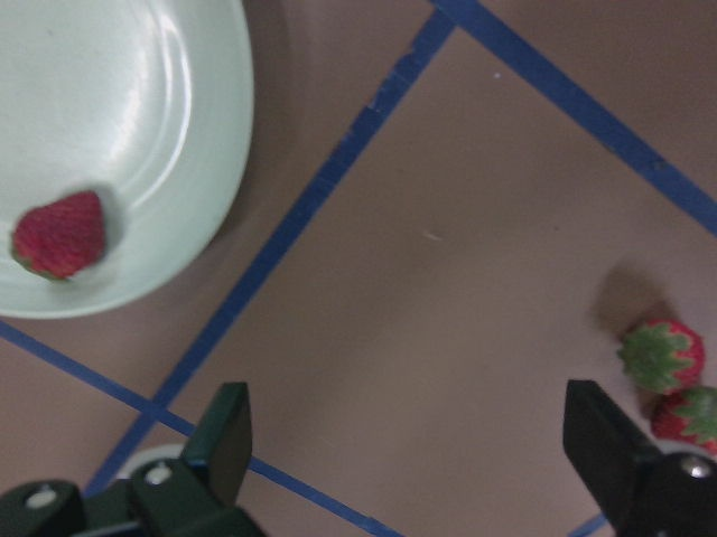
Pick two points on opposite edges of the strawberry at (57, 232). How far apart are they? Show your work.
Physical span ≈ 2.8 cm
Edges: (48, 205), (73, 275)
Apparent span = √((73 − 48)² + (275 − 205)²) = 74 px
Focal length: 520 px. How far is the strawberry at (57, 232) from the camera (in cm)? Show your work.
Depth = focal length × physical span ÷ apparent span = 520 × 2.8 ÷ 74 = 19.7 cm
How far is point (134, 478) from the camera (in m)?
0.10
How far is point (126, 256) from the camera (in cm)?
21.3
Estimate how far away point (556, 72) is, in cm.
18.8
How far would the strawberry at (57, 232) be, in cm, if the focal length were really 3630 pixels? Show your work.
Depth = focal length × physical span ÷ apparent span = 3630 × 2.8 ÷ 74 = 137.4 cm
